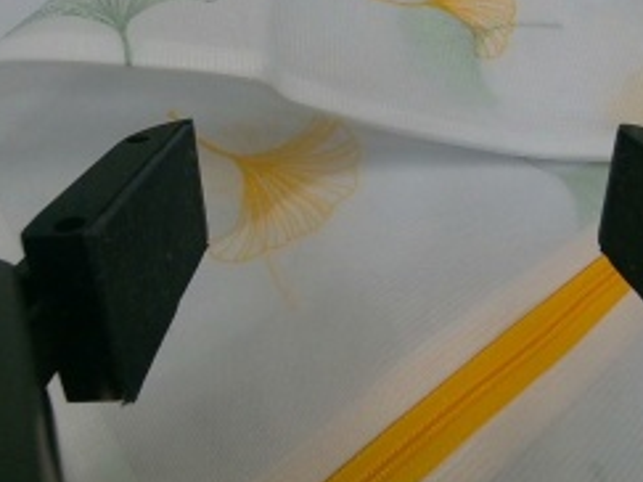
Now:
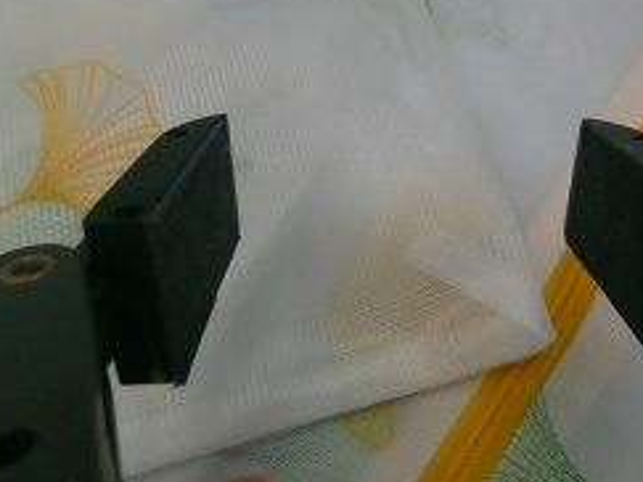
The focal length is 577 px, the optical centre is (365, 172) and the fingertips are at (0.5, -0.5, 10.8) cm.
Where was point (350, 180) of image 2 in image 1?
[627, 48]
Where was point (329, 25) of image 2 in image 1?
out of view
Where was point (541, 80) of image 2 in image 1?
out of view
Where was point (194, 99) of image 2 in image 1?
out of view
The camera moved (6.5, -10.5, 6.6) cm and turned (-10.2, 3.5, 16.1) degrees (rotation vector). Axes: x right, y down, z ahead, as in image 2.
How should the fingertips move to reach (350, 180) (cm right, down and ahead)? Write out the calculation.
In image 1: (627, 48)
Lens distortion: small
With the camera's turn undone = (627, 48) rotated by (10.2, -3.5, -16.1) degrees = (541, -127)
Parallax in y = -127 - 180 = -307 px
Pixels from centre = -127 - 172 = -299 px
Depth = (focal length × move down - pixels from centre × move ahead) / parallax = (577 × (-10.5) - (-299) × 6.6) / (-307) = (-6058.5 - (-1973.4)) / (-307) = -4085.1 / (-307) = 13.3 cm
Right of the camera = (x - centre x) × depth / focal length = (350 - 365) × 13.3 / 577 = -0.3 cm
Down from the camera = (y - centre y) × depth / focal length = (180 - 172) × 13.3 / 577 = 0.2 cm
From the fingertips = (right, down, depth) - fingertips = (-0.3, 0.2, 13.3) - (0.5, -0.5, 10.8) = (-0.8, 0.7, 2.5) cm
Between the fingers? no
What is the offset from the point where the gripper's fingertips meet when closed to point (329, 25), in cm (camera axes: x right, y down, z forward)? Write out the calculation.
In image 1: out of view, so can't triangulate
Depth ≈ 15.0 cm
Right of the camera = (x - centre x) × depth / focal length = (329 - 365) × 15.0 / 577 = -0.9 cm
Down from the camera = (y - centre y) × depth / focal length = (25 - 172) × 15.0 / 577 = -3.8 cm
From the fingertips = (right, down, depth) - fingertips = (-0.9, -3.8, 15.0) - (0.5, -0.5, 10.8) = (-1.4, -3.3, 4.2) cm
Between the fingers? no
